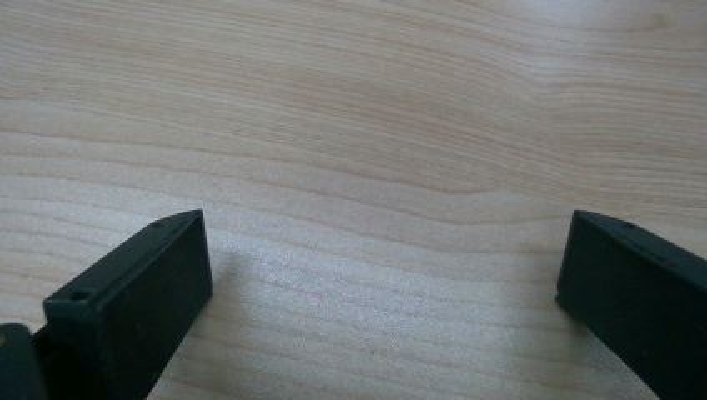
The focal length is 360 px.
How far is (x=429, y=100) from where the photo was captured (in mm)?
124

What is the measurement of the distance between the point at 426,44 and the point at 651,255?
0.340 ft

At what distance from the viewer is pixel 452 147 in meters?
0.116

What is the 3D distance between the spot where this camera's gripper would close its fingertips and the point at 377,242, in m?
0.012

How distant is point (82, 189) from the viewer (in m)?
0.109

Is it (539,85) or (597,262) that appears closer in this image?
(597,262)

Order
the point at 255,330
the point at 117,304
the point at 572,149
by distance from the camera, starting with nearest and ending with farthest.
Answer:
1. the point at 117,304
2. the point at 255,330
3. the point at 572,149

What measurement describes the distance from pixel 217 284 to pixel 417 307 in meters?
0.053

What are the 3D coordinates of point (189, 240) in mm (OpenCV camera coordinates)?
(-34, 9, 75)

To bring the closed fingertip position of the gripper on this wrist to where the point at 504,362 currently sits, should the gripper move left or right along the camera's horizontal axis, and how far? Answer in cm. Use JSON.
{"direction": "right", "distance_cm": 2.8}

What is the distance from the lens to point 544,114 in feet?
0.399

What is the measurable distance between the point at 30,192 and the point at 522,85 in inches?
6.41

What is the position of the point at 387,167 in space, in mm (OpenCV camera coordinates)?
(11, -10, 112)

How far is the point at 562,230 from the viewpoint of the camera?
4.05 inches

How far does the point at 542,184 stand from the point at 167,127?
12.1cm

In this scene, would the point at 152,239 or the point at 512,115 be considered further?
the point at 512,115

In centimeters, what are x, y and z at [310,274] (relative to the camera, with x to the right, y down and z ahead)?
(-1.1, 2.0, 9.7)

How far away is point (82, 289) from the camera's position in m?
0.054

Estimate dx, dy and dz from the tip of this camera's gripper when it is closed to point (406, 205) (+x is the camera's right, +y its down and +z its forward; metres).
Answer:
(0.007, -0.005, -0.006)

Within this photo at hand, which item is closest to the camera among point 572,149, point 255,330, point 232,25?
point 255,330

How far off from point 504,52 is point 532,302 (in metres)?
0.092

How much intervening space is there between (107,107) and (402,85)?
0.102 meters

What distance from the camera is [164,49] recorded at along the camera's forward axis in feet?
0.447

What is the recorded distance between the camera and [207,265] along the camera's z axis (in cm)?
8.6

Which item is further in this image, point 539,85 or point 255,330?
point 539,85

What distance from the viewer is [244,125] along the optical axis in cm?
12.0

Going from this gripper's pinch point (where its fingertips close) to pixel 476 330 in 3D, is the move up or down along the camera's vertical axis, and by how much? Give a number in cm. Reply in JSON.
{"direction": "down", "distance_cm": 2.6}
